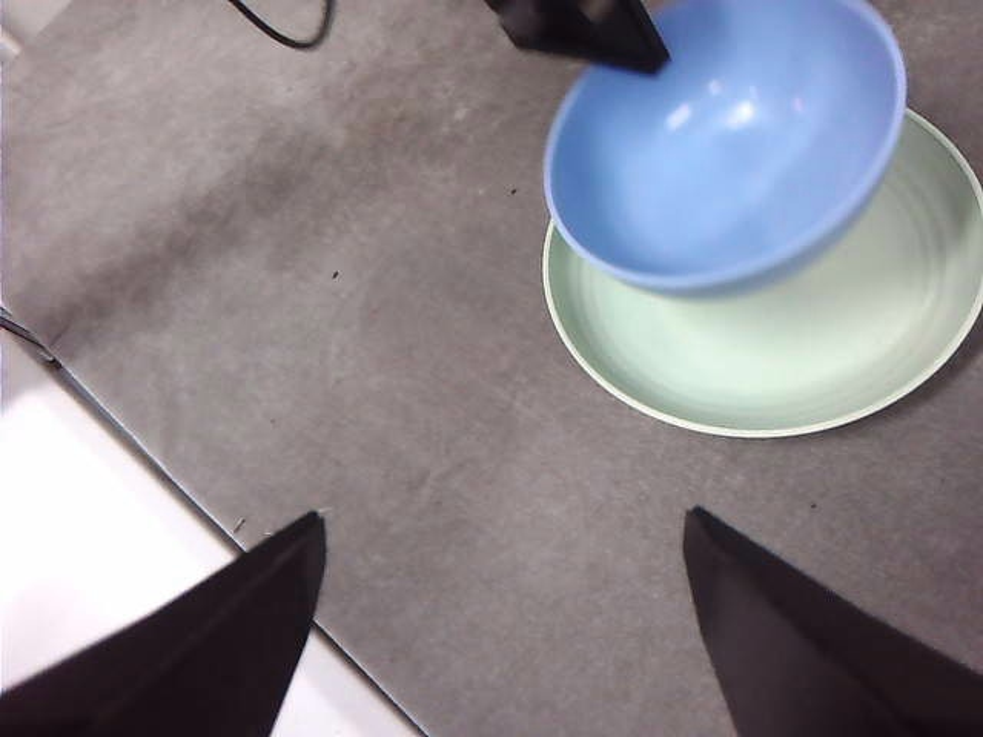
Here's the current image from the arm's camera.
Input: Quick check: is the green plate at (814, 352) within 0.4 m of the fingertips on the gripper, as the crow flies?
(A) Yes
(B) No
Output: A
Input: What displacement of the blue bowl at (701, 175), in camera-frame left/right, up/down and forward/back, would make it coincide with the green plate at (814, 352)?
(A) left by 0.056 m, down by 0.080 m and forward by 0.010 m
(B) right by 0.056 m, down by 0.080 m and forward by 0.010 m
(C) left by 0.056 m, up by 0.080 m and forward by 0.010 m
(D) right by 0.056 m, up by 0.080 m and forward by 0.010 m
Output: B
